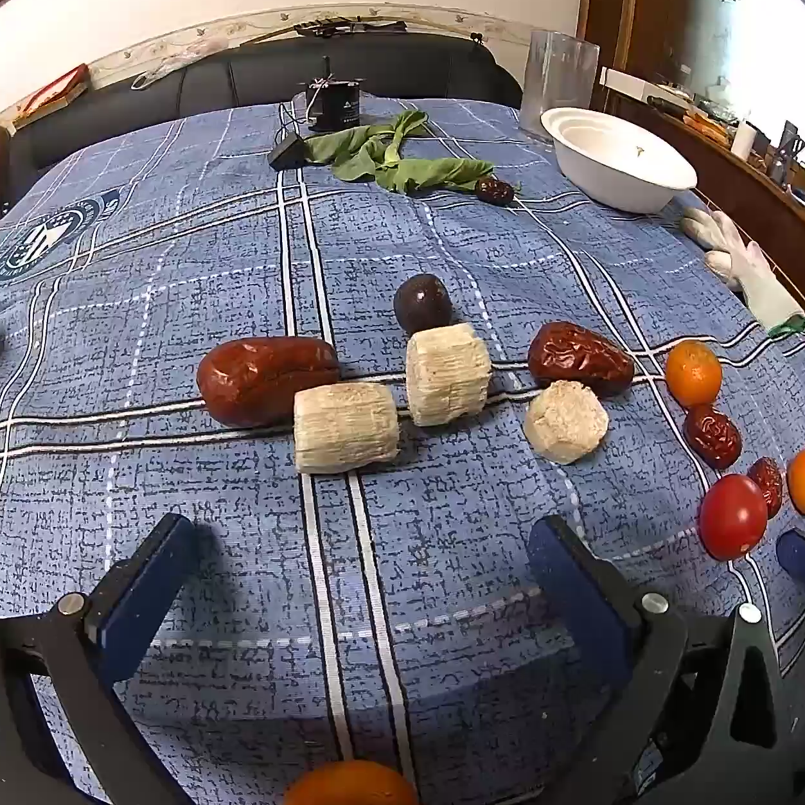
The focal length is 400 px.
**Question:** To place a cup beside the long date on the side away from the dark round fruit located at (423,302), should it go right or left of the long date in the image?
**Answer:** left

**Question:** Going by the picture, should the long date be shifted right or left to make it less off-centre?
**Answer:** right

